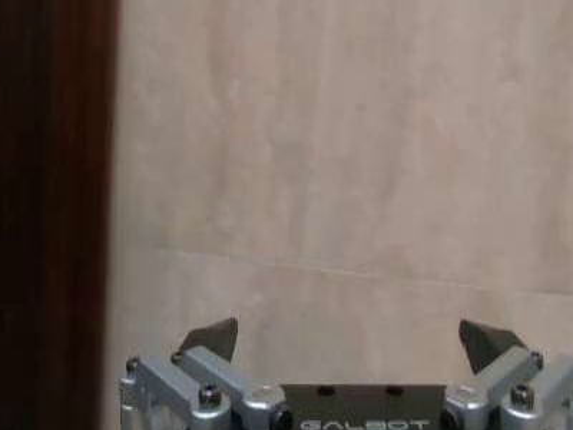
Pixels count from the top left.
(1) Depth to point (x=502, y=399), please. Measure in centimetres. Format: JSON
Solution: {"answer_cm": 13.1}
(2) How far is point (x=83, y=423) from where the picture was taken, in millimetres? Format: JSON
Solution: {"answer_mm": 437}
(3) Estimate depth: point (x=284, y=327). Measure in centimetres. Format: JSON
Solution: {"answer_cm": 45.0}
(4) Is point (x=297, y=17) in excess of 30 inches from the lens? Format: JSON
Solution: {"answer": false}
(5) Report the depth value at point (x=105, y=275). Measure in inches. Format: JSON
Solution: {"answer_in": 16.9}
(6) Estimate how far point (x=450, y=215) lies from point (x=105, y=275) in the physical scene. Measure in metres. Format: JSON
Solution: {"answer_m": 0.321}
